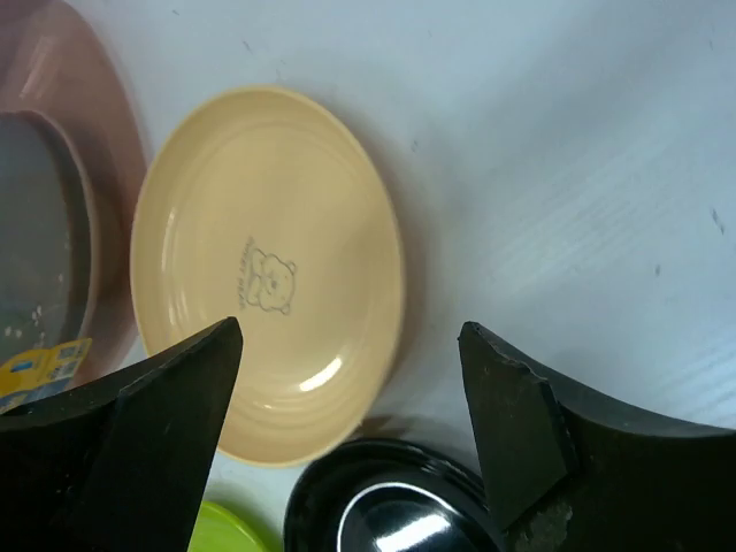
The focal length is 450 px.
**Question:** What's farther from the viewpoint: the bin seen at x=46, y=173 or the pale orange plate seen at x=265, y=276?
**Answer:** bin

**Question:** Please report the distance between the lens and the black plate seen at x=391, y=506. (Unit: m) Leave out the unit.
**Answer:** 0.219

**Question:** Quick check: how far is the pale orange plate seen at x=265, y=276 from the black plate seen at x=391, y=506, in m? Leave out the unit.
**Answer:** 0.140

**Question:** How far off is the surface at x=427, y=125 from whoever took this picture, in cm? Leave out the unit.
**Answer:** 20.3

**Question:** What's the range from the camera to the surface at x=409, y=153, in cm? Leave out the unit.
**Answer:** 20.9

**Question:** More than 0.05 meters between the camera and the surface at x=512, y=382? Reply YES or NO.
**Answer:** YES

